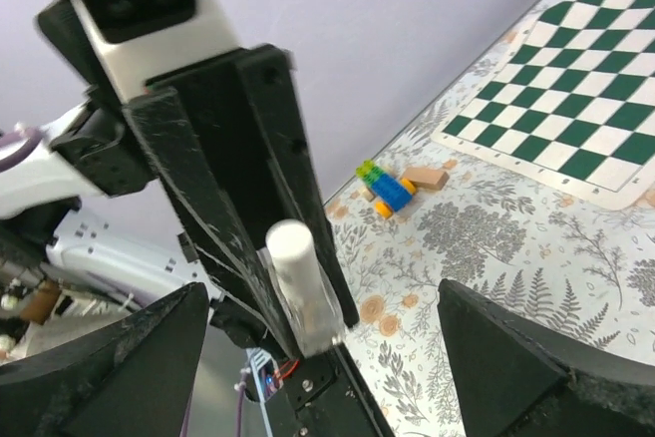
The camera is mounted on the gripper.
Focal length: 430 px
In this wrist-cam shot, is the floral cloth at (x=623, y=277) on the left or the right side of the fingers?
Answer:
right
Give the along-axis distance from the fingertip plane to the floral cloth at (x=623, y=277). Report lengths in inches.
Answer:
5.4
